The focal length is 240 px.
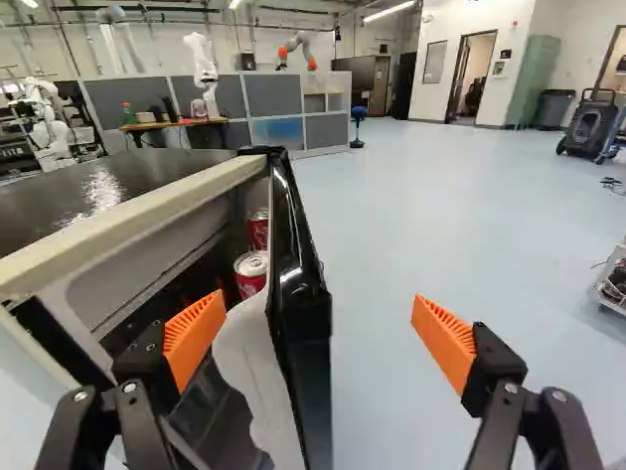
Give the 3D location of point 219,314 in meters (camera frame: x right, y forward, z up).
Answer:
(-0.066, 0.168, -0.057)

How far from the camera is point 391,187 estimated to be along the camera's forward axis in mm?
2667

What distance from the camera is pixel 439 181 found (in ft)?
9.033

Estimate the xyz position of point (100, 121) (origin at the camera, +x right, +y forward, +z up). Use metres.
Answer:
(-2.257, 2.614, 1.204)

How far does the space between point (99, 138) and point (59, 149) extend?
771 millimetres

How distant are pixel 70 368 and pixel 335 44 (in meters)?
9.759

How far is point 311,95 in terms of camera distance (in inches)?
146.17

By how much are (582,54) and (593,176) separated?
13.607 feet

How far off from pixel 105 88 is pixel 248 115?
1565 millimetres

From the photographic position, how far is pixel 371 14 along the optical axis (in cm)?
754.9

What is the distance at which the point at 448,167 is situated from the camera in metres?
3.217

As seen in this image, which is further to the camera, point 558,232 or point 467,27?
point 467,27

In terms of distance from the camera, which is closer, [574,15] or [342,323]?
[342,323]

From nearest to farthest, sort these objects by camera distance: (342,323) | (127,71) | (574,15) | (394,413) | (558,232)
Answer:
1. (394,413)
2. (342,323)
3. (558,232)
4. (127,71)
5. (574,15)

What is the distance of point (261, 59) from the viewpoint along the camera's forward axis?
721.7cm

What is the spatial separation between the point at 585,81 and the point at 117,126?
836.2cm

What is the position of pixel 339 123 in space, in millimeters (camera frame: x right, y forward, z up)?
(461, 4097, 1876)

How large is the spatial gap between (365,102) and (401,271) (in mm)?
8610

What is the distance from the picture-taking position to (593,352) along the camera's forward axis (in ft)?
2.840

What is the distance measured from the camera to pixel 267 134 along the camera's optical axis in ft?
12.136

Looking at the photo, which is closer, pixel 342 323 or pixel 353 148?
pixel 342 323

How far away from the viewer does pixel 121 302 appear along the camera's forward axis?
1.120 ft

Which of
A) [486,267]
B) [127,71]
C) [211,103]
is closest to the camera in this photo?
[486,267]
